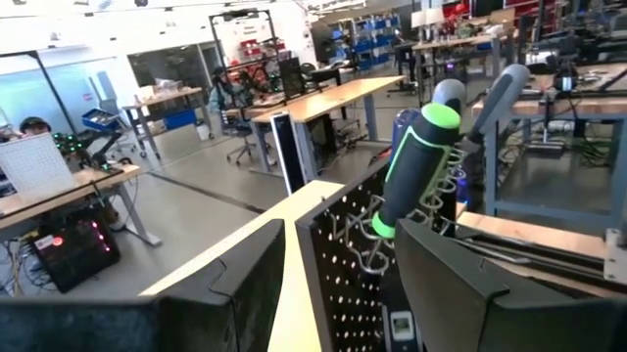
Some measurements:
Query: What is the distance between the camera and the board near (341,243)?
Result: about 28.5 cm
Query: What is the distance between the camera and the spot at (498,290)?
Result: about 6.0 cm
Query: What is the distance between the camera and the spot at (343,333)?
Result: about 30.5 cm
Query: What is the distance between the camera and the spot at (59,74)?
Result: about 492.3 cm
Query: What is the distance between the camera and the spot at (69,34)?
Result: about 487.8 cm
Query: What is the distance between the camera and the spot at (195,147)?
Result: about 601.9 cm
